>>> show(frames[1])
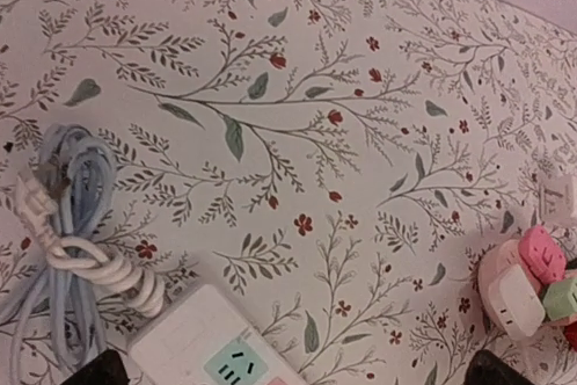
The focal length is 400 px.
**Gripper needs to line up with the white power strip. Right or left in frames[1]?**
left

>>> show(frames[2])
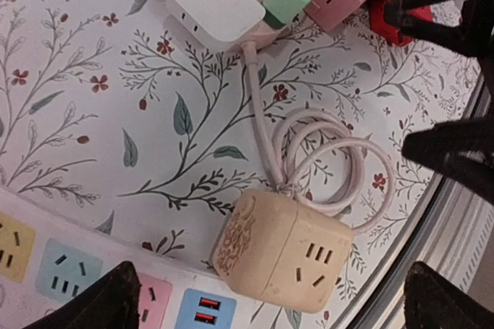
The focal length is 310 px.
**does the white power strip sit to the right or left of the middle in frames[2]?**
left

